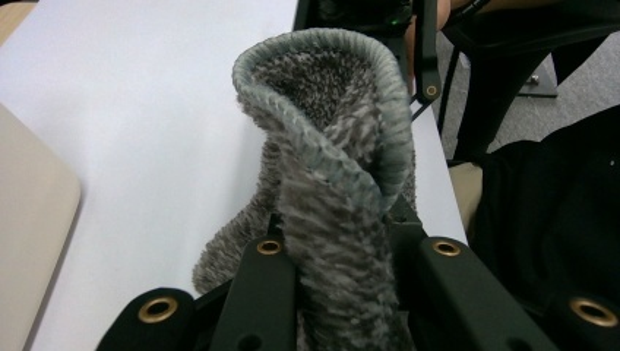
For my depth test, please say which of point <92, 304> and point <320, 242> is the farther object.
point <92, 304>
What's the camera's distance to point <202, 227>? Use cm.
26cm
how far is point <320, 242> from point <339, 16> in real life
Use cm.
14cm
